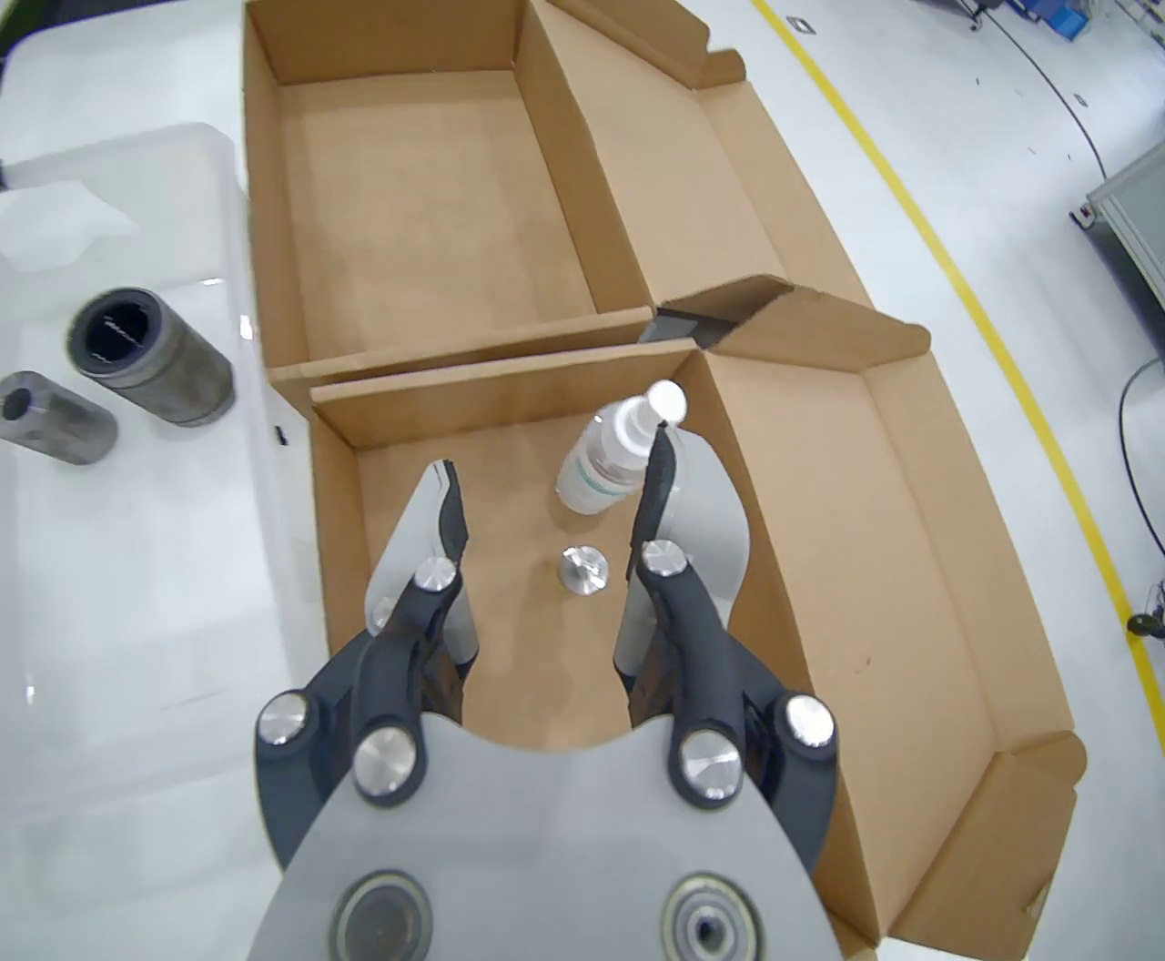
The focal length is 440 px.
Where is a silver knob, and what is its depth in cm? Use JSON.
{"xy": [582, 569], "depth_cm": 22.4}
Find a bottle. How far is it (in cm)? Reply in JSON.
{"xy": [610, 455], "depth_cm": 18.7}
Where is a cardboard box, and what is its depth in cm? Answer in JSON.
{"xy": [846, 565], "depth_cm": 25.4}
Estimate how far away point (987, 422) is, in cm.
122.2
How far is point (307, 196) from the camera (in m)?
0.312
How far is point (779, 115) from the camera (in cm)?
141.6
